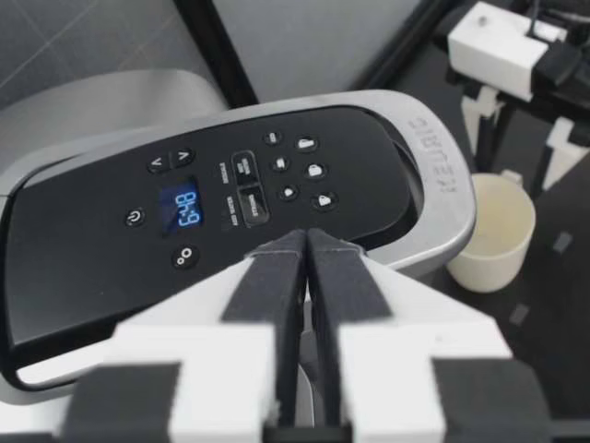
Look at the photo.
Input: Are the camera and the spot at x=101, y=150 separated by more than 0.6 m? Answer yes or no.
Output: no
Input: Does the camera see the spot at x=12, y=74 at a greater distance than the spot at x=343, y=131? Answer yes or no.
Output: yes
Input: The spot at x=127, y=143 to the spot at x=12, y=74, how far? Use meters. A rough figure will do.
Output: 0.13 m
Input: In terms of depth, which comes first from the camera: the spot at x=22, y=156 or the spot at x=24, y=358?
Output: the spot at x=24, y=358
Input: The spot at x=98, y=22 or the spot at x=127, y=143: which one is nearer the camera?
Output: the spot at x=127, y=143
Input: Can you measure the spot at x=22, y=156 to the spot at x=24, y=358? Use meters. A rough figure will do.
Output: 0.10 m
Input: In the actual world, the spot at x=343, y=131 is how far from the spot at x=98, y=22? Use meters. A rough figure will do.
Output: 0.20 m
